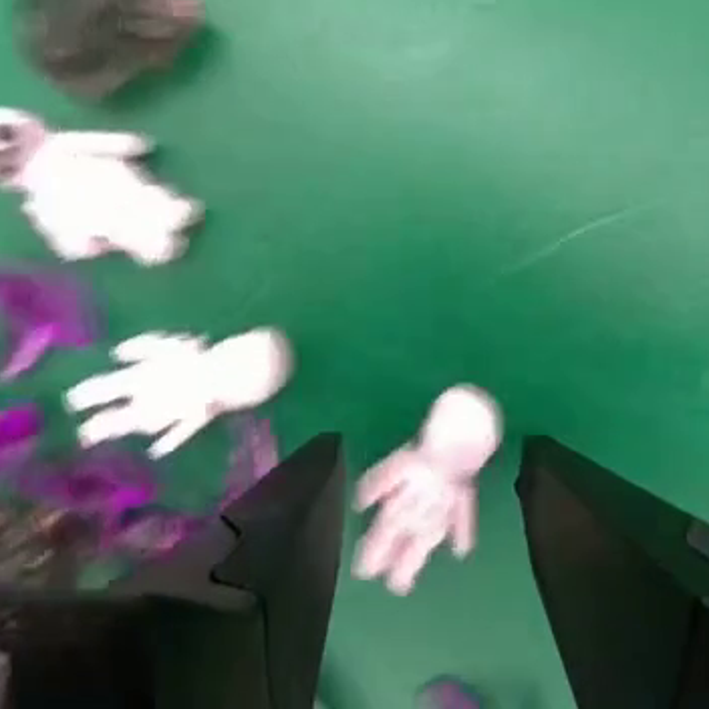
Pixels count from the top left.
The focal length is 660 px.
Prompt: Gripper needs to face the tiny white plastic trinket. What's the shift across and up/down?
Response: 0.1 cm to the left / 0.5 cm down.

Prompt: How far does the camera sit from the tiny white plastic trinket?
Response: 11.2 cm.

